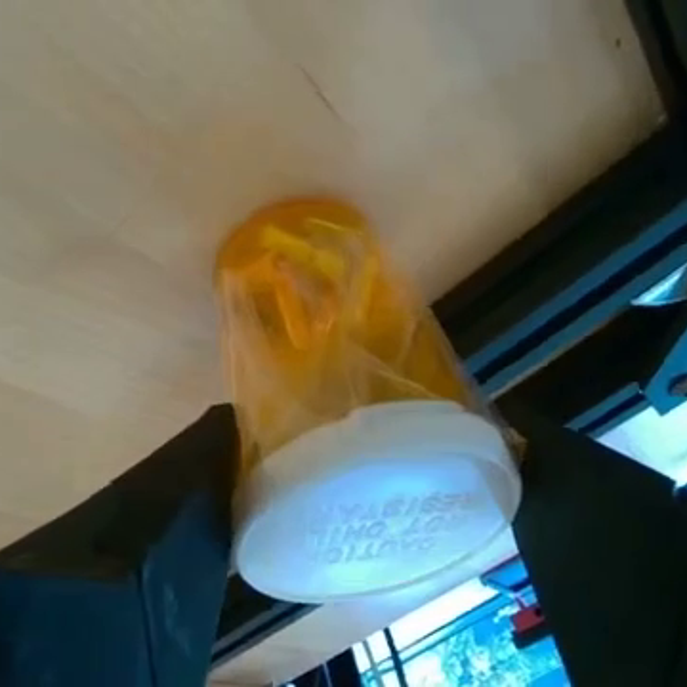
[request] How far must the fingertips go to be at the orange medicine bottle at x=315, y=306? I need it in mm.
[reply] About 26 mm from the orange medicine bottle at x=315, y=306.
